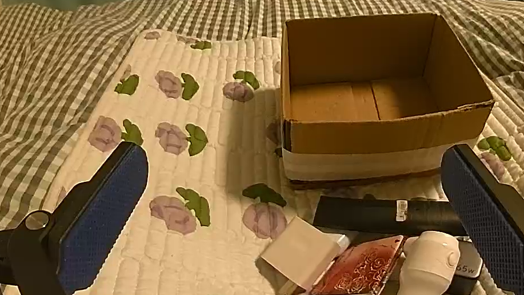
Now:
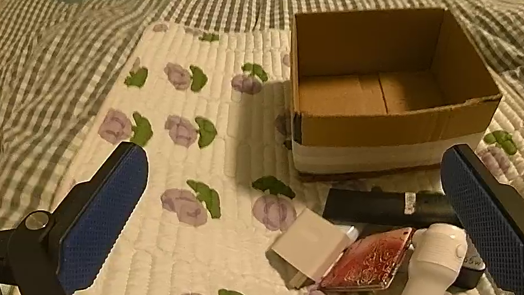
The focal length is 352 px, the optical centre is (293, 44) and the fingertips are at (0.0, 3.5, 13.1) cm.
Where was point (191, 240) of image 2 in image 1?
[180, 248]
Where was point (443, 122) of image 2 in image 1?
[435, 129]
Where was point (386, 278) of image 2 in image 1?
[376, 286]
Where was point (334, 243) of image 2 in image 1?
[324, 252]
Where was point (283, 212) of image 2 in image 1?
[274, 221]
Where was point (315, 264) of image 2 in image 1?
[305, 272]
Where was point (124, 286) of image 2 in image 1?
[111, 294]
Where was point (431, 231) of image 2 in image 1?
[423, 239]
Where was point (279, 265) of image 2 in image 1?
[268, 273]
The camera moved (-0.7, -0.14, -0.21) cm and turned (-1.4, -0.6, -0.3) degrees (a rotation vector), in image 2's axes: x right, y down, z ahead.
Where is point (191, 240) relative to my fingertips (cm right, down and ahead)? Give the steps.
Match in image 1: (180, 248)
Lens distortion: too large to triangulate
Depth by eye ≈ 24.4 cm
Right of the camera ≈ -8.2 cm
Down from the camera ≈ 15.8 cm
Offset = (right, down, depth) − fingertips = (-8.2, 15.8, 24.4) − (0.0, 3.5, 13.1) = (-8.2, 12.3, 11.3) cm
Would closing now pinch that exact spot? no
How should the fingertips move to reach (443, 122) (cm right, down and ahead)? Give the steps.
Match in image 1: (435, 129)
Lens distortion: too large to triangulate
Depth by eye ≈ 32.1 cm
Right of the camera ≈ 14.9 cm
Down from the camera ≈ 7.7 cm
Offset = (right, down, depth) − fingertips = (14.9, 7.7, 32.1) − (0.0, 3.5, 13.1) = (14.9, 4.2, 19.0) cm
Would closing now pinch that exact spot? no
